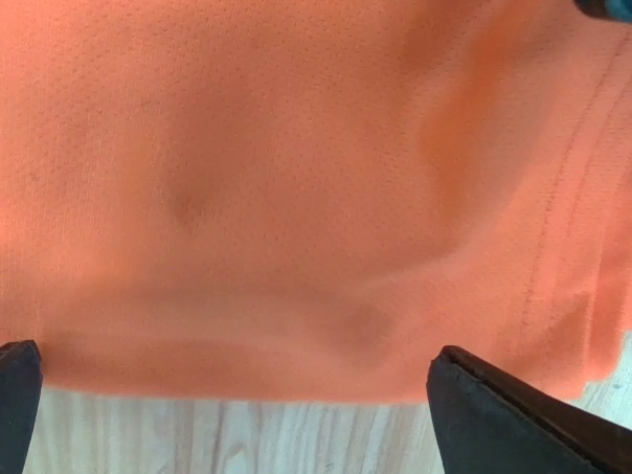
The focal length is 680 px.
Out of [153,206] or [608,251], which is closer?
[153,206]

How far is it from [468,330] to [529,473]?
88mm

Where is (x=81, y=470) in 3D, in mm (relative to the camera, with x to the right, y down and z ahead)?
(-65, 65, 178)

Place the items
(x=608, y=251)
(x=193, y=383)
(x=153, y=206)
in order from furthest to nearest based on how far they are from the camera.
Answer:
(x=608, y=251)
(x=193, y=383)
(x=153, y=206)

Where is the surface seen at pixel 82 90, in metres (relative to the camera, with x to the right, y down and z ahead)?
(-0.049, -0.030, 0.137)

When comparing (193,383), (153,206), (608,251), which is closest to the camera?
(153,206)

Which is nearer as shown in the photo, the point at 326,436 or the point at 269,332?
the point at 269,332

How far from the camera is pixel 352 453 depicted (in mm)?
205

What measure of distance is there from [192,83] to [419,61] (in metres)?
0.05

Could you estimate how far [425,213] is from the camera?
0.553ft

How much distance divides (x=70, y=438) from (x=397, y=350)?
0.301 ft

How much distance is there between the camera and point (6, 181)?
139mm

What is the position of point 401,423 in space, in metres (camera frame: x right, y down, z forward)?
(0.025, 0.057, 0.206)

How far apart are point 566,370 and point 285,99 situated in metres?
0.11

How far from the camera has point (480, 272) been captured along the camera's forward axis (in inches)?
7.17

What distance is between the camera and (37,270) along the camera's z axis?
5.75 inches

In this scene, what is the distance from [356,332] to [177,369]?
0.05 meters

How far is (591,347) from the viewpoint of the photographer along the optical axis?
0.20m

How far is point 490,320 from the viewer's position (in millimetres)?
189

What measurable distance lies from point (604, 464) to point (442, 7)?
106 millimetres

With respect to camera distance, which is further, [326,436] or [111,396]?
[326,436]

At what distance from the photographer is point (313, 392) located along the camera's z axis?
0.18 metres

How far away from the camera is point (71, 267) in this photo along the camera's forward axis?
14.8cm
